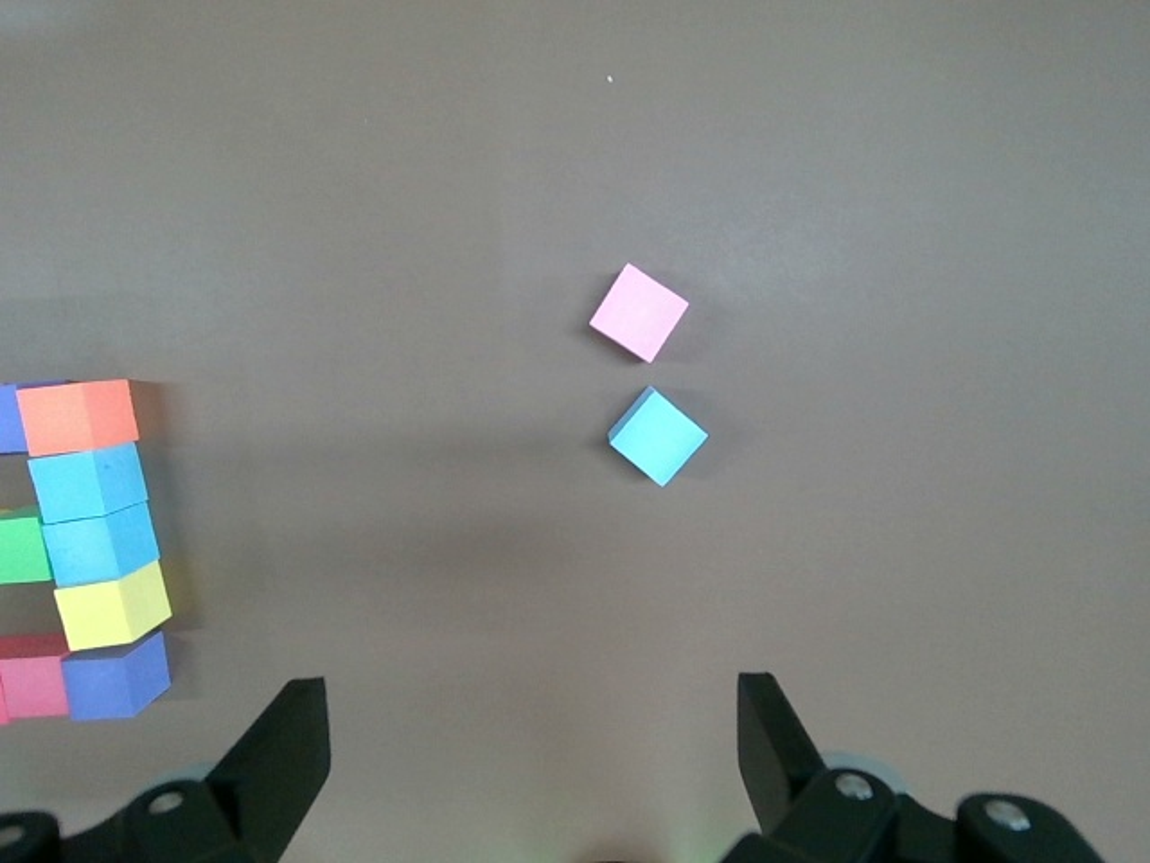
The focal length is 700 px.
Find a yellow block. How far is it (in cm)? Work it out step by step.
Pixel: (105, 612)
Edges: (107, 583), (124, 641)
Apparent size = √((124 − 107)² + (641 − 583)²) = 60 px
Physical size ≈ 5.7 cm
Distance from the camera = focal length × physical size ÷ apparent size = 700 × 5.7 ÷ 60 = 66.5 cm
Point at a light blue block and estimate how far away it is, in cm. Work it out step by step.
Pixel: (110, 547)
Edges: (95, 519), (109, 579)
Apparent size = √((109 − 95)² + (579 − 519)²) = 62 px
Physical size ≈ 5.5 cm
Distance from the camera = focal length × physical size ÷ apparent size = 700 × 5.5 ÷ 62 = 62.1 cm
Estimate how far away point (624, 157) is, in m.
0.614
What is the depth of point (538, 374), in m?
0.646
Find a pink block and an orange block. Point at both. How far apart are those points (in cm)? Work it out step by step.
Pink block: at (636, 315), depth ≈ 58.3 cm
Orange block: at (69, 418), depth ≈ 60.3 cm
Gap in the image plane ≈ 50.2 cm
Depth gap = 60.3 − 58.3 = 2.0 cm
Distance = √(gap in the image plane² + depth gap²) = √(50.2² + 2.0²) = 50.2 cm
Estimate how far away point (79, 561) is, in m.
0.619
